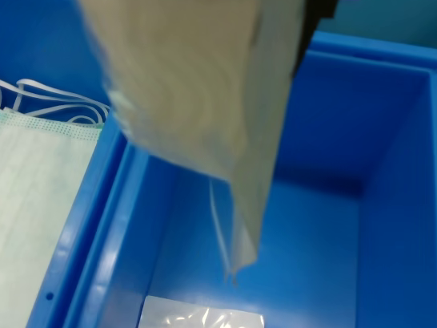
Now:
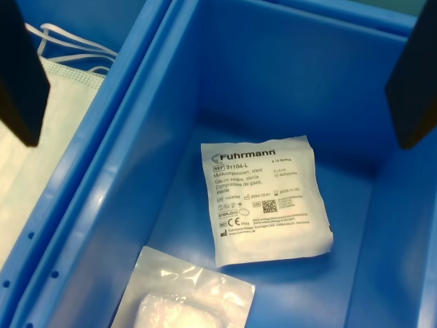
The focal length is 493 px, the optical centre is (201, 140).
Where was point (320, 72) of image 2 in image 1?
[302, 102]
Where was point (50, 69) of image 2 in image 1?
[29, 123]
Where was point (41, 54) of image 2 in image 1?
[17, 110]
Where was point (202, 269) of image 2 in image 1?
[208, 309]
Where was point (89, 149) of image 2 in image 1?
[97, 201]
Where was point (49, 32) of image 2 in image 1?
[24, 87]
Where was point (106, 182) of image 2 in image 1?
[118, 232]
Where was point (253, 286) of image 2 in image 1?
[261, 316]
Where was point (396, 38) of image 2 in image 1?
[372, 65]
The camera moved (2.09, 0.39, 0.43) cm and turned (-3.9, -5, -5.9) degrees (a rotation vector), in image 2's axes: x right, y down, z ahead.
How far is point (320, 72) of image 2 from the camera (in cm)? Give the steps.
Same point in image 1: (302, 102)
Lens distortion: small
With the camera's turn undone = (302, 102) rotated by (3.9, 5, 5.9) degrees = (354, 80)
Shift in x = 354 − 320 = 34 px
Pixels from centre = 354 − 201 = 153 px
Depth = (focal length × move right − pixels from centre × move ahead) ÷ shift = (493 × 2.09 − 153 × 0.43) ÷ 34 = (1030.37 − 65.79) ÷ 34 = 964.58 ÷ 34 = 28.4 cm
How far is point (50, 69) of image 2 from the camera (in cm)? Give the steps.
Same point in image 1: (29, 123)
Lens distortion: small
With the camera's turn undone = (29, 123) rotated by (3.9, 5, 5.9) degrees = (79, 75)
Shift in x = 79 − 50 = 29 px
Pixels from centre = 79 − 201 = -122 px
Depth = (focal length × move right − pixels from centre × move ahead) ÷ shift = (493 × 2.09 − (-122) × 0.43) ÷ 29 = (1030.37 − (-52.46)) ÷ 29 = 1082.83 ÷ 29 = 37.3 cm
